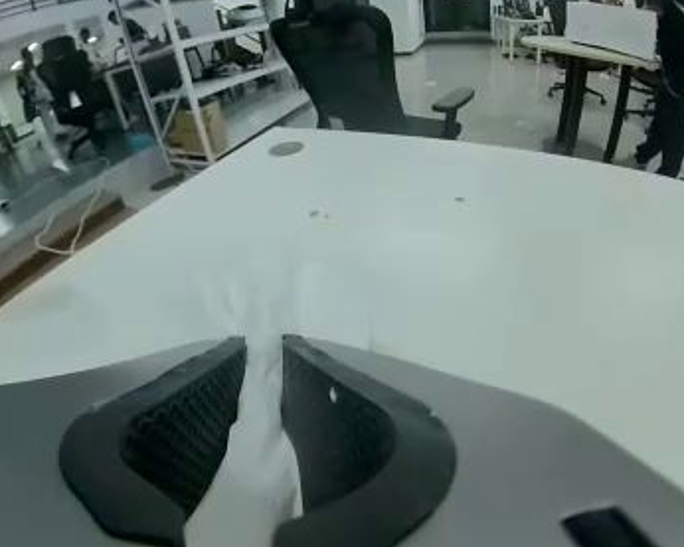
distance from camera to the spot at pixel (293,10)? Measure in cm. -> 64.3
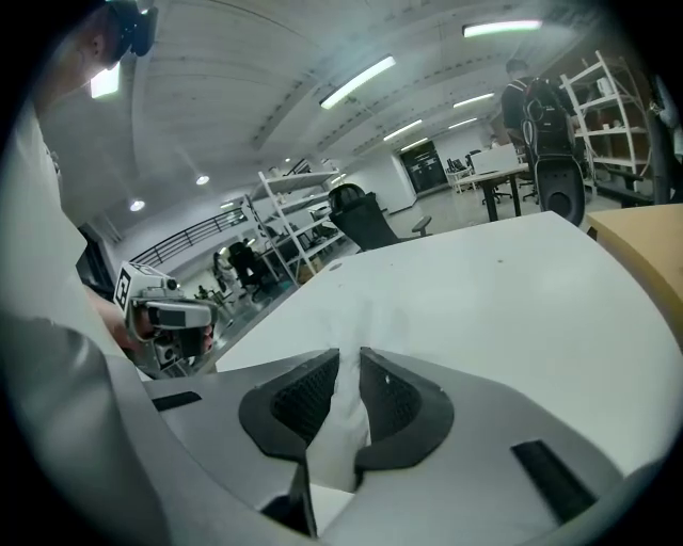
distance from camera to the white tissue at (343,415)? Measure in cm. -> 13.8
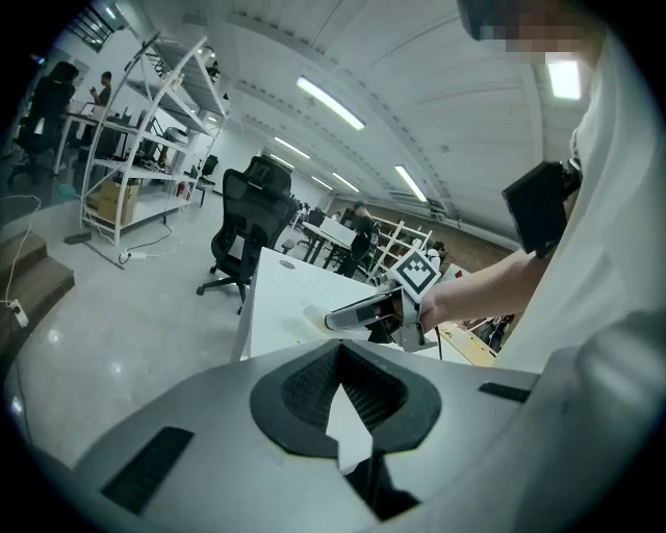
distance from camera to the black office chair at (246,223)? Measure in cm. -> 90.1
